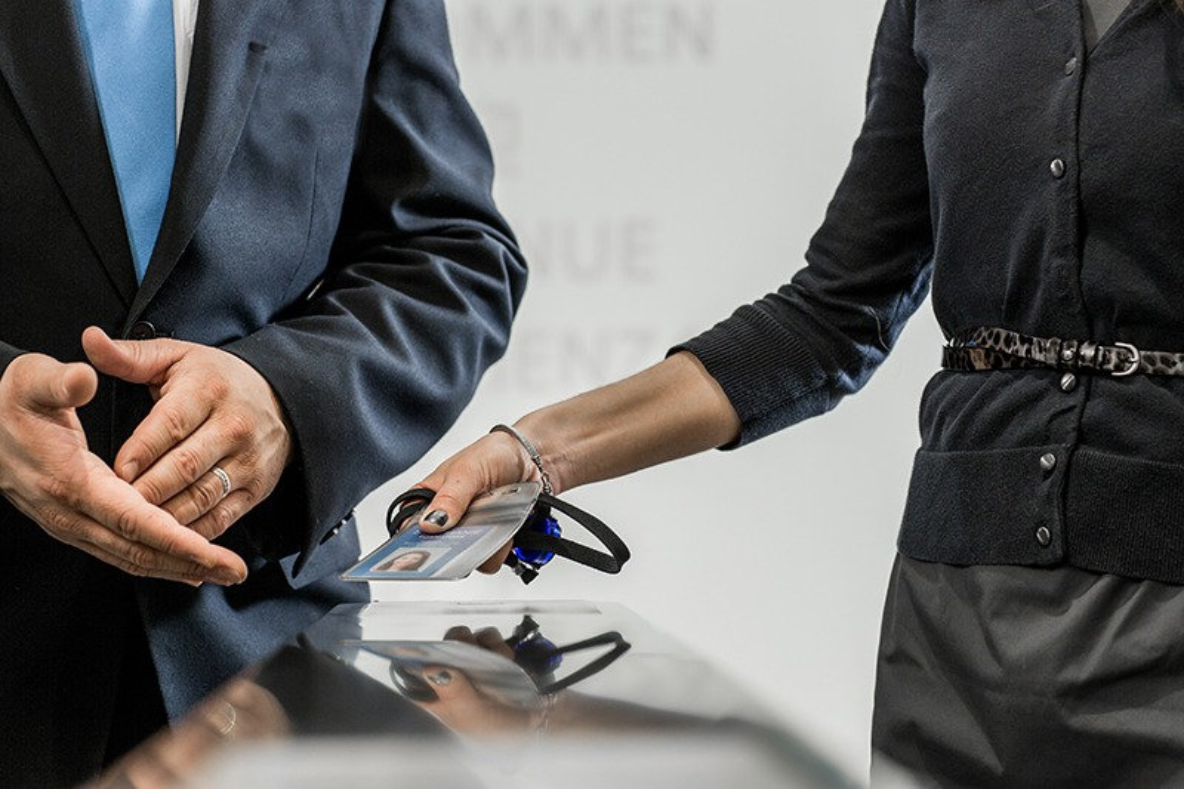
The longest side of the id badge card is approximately 0.13 meters.
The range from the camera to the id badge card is 1.31 meters.
